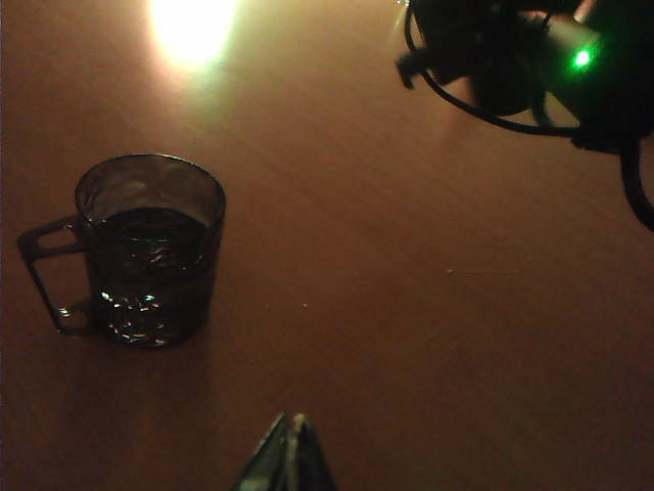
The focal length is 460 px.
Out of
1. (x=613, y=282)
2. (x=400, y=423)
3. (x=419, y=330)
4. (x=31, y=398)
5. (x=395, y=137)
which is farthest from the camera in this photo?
(x=395, y=137)

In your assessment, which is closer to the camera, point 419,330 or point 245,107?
point 419,330

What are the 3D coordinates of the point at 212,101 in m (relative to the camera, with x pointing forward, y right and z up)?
(0.515, -0.137, 0.160)

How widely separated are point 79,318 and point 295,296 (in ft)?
0.466

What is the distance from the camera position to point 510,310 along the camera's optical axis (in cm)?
40.4

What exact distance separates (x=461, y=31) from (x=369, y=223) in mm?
201

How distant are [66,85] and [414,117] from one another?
1.345 feet

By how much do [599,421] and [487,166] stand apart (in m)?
0.337

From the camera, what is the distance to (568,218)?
54.9cm

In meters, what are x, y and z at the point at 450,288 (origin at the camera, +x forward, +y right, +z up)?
(0.403, 0.099, -0.037)

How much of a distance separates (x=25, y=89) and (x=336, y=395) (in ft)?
1.332

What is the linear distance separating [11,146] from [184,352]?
0.790ft

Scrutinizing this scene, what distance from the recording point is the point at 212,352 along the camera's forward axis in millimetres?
297

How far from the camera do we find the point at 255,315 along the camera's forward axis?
1.073 ft

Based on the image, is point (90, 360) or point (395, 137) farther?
point (395, 137)

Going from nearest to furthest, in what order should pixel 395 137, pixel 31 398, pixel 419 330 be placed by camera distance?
pixel 31 398 < pixel 419 330 < pixel 395 137

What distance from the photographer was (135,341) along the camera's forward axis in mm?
278

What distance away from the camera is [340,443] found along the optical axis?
0.278 meters

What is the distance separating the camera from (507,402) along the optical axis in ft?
1.095

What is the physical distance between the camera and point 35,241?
227 mm

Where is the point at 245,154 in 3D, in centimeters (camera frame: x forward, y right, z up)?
(46.0, -8.9, 9.1)

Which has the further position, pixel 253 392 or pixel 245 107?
pixel 245 107

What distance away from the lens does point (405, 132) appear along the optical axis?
0.591 m
